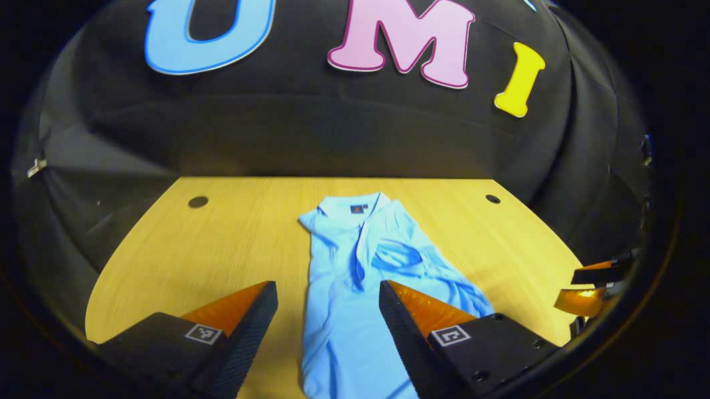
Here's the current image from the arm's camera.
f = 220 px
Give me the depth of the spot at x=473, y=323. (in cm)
~7.1 cm

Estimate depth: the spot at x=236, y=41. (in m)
~0.242 m

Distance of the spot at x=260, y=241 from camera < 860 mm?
yes

